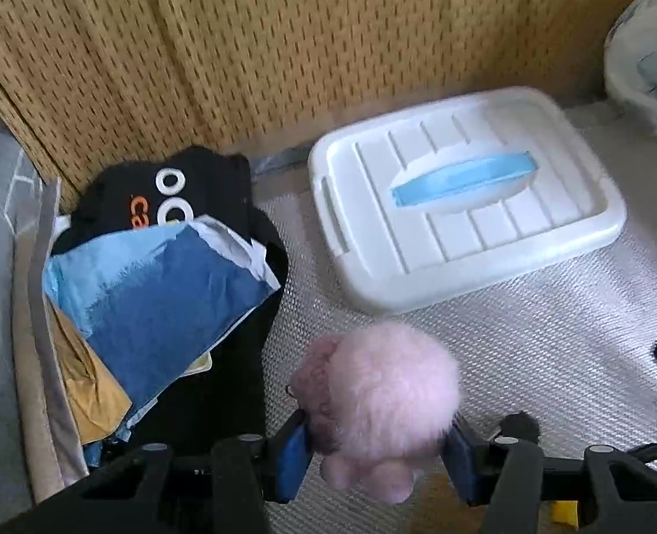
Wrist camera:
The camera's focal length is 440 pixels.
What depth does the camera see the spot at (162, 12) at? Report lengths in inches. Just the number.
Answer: 12.1
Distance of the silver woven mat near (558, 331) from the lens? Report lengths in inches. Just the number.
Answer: 11.9
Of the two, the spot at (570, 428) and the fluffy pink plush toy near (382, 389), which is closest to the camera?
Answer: fluffy pink plush toy near (382, 389)
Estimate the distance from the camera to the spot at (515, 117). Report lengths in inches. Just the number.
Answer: 15.4
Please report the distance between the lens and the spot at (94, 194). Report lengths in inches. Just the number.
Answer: 14.1
